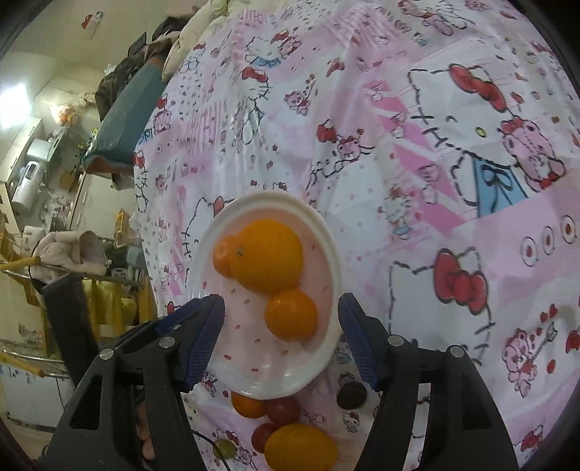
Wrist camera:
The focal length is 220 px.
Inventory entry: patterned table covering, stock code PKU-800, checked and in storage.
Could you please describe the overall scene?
A black gripper is positioned above a cloth printed with cartoon characters and red bows. A pale bowl holds several round orange items, and more small round items lie on the cloth near the gripper. A cluttered room is visible on the left.
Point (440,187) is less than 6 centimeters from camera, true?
No
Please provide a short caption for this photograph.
Orange fruit on a patterned cloth
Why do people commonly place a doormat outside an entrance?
A doormat allows people to wipe dirt and moisture from their shoes before entering.
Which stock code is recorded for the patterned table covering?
The recorded stock code is PKU-800.
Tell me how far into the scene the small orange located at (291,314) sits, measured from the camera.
15.9 centimeters
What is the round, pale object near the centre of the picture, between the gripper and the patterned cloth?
A shallow bowl
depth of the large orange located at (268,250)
16.9 centimeters
